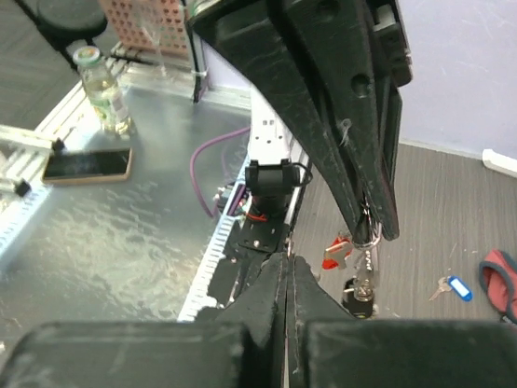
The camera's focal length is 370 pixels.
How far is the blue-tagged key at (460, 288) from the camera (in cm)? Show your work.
Physical size: about 4.9 cm
Edge pixels: (448, 277), (470, 298)
Apparent size = sqrt((470 - 448)^2 + (298 - 277)^2) = 30 px
Distance = focal length * physical size / apparent size = 370 * 4.9 / 30 = 60.4 cm
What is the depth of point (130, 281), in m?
0.60
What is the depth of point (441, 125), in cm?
82.4
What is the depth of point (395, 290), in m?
0.62
